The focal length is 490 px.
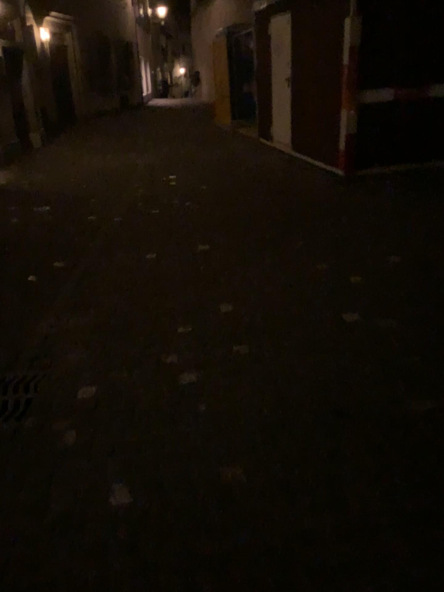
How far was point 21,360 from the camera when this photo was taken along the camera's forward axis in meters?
2.87

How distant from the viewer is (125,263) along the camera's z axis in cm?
423

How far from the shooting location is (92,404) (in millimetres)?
2414

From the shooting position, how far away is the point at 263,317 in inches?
126

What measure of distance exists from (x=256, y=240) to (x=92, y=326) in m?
1.92

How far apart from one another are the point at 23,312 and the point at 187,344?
131 cm

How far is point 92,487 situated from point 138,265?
8.14ft

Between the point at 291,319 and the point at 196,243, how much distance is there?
5.62ft

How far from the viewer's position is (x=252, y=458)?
78.1 inches

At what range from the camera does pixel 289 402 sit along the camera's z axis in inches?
91.7

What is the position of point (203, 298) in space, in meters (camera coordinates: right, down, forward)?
(-0.13, 0.06, 3.51)

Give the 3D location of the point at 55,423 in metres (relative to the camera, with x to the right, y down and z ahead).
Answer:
(-0.77, 0.62, 2.28)

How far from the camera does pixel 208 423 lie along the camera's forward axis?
2.22 metres

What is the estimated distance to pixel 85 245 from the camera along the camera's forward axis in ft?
15.6

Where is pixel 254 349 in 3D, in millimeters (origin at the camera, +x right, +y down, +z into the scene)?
(193, 345, 2826)

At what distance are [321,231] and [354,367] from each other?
2393mm

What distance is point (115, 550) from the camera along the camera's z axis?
1620mm
